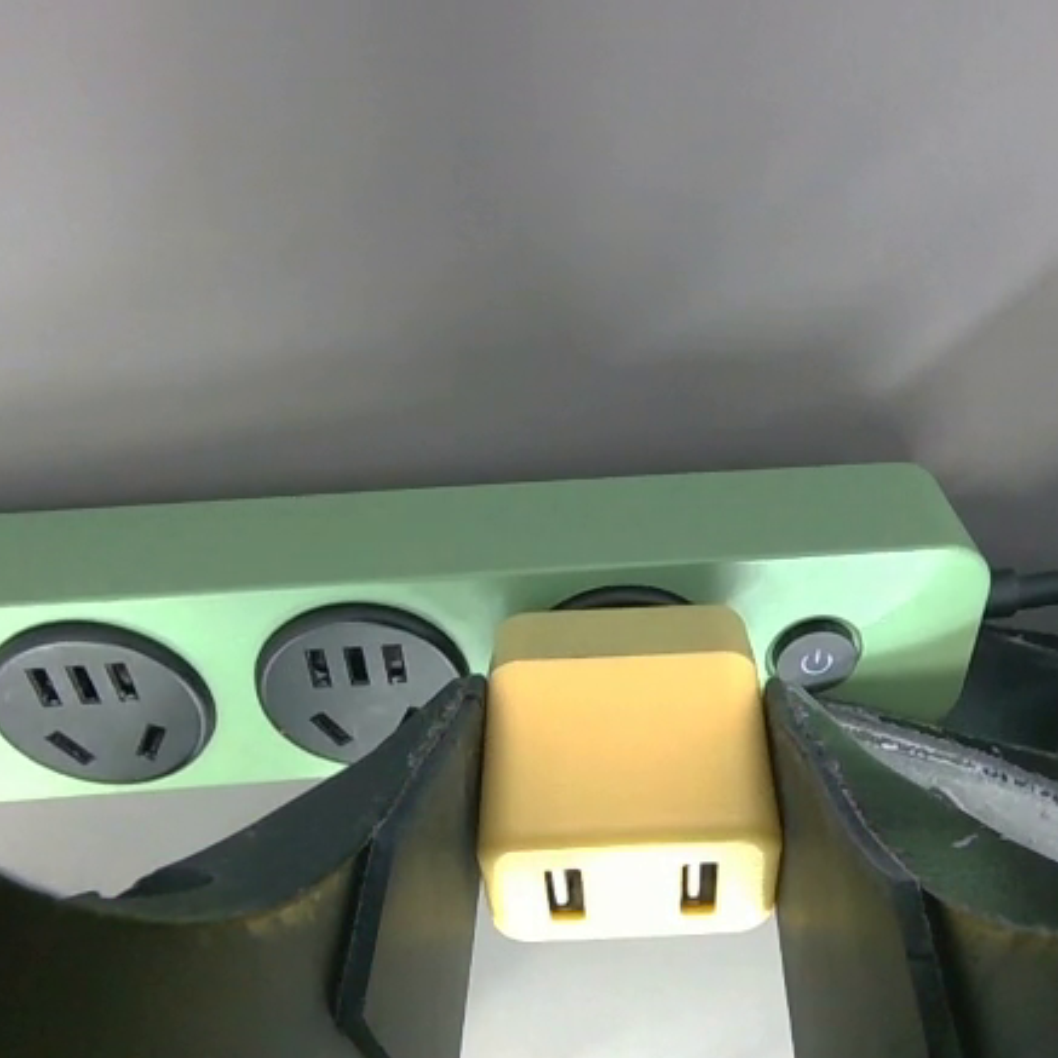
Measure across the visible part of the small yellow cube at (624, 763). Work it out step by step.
Physical span ≈ 4.8 cm
Opposite edges: (616, 611), (634, 935)
Span in pixels = √((634 − 616)² + (935 − 611)²) = 324 px
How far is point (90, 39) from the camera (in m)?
0.143
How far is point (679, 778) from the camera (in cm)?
12.7
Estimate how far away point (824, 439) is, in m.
0.200
